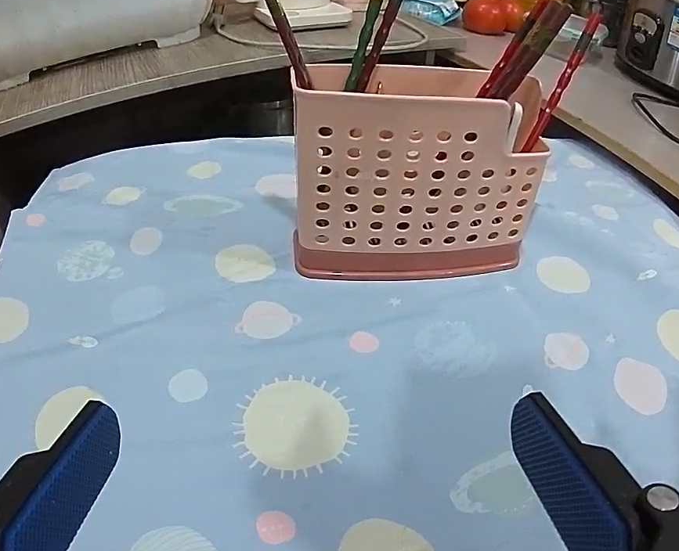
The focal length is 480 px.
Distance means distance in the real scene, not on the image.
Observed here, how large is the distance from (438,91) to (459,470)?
0.852 ft

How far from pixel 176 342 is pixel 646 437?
0.323m

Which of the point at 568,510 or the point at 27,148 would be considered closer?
the point at 568,510

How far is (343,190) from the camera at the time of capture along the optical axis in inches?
12.56

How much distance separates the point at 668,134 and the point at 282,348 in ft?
2.015

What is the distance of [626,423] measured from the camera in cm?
26.9

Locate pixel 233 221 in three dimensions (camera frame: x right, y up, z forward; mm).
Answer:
(-92, 47, 410)

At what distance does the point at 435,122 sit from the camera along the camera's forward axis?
286 mm

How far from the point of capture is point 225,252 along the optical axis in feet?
1.246

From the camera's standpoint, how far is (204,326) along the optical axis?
321 millimetres

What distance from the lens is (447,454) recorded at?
258 mm

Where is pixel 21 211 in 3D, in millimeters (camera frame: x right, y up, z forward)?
(-316, 62, 403)

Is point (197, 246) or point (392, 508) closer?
point (392, 508)

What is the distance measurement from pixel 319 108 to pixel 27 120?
1.351 feet

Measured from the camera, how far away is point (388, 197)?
0.323 meters

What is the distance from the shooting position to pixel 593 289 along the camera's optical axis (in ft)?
1.198

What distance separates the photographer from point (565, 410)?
279 millimetres

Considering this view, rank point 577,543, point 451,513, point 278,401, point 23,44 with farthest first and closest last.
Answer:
point 23,44
point 278,401
point 451,513
point 577,543

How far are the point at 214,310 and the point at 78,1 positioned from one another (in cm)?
48.5

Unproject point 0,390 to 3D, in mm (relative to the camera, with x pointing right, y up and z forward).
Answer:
(-227, -80, 260)

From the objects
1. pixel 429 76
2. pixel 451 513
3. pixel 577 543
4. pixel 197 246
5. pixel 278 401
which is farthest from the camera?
pixel 197 246

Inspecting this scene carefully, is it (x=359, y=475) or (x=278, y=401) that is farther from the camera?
(x=278, y=401)

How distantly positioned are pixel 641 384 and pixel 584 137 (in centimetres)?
41.8
